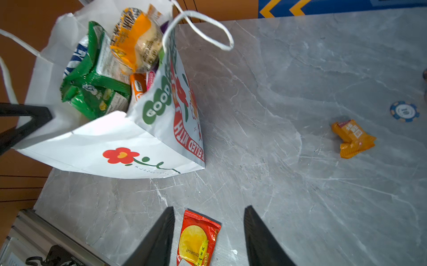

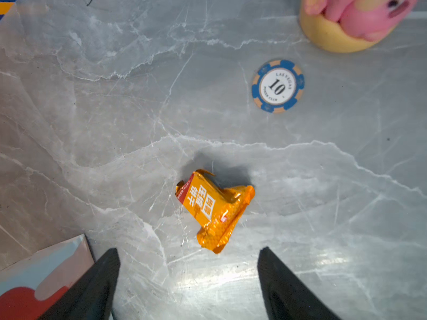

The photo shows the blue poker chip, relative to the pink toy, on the left.
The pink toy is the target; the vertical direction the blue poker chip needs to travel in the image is up.
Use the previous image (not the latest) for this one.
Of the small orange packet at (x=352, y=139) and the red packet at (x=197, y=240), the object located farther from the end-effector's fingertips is the small orange packet.
